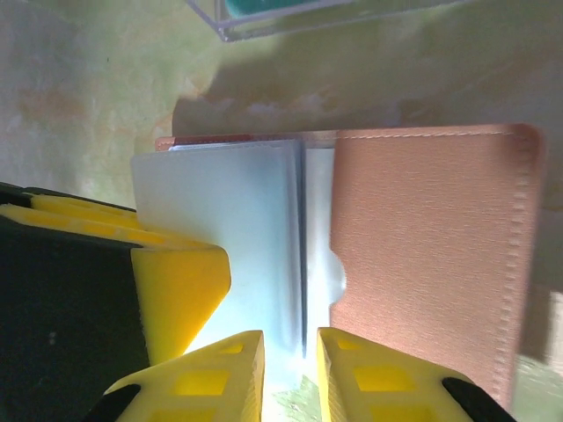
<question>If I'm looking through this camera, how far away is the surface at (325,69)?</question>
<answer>0.126 m</answer>
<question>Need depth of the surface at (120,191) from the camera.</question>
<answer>0.206 m</answer>
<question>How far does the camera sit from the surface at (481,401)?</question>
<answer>0.056 m</answer>
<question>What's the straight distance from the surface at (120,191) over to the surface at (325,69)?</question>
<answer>0.145 m</answer>
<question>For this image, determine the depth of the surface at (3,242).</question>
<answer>0.068 m</answer>
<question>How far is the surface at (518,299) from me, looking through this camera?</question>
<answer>0.094 m</answer>
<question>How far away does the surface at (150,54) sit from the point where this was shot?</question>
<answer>0.173 m</answer>
